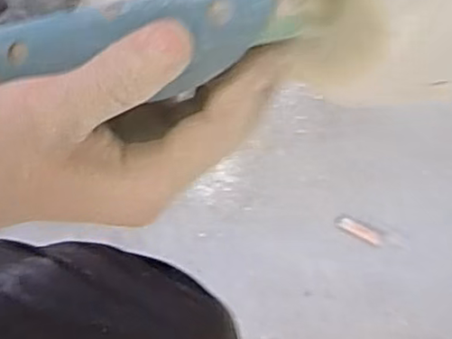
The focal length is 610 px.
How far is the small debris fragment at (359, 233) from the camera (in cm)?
64.7
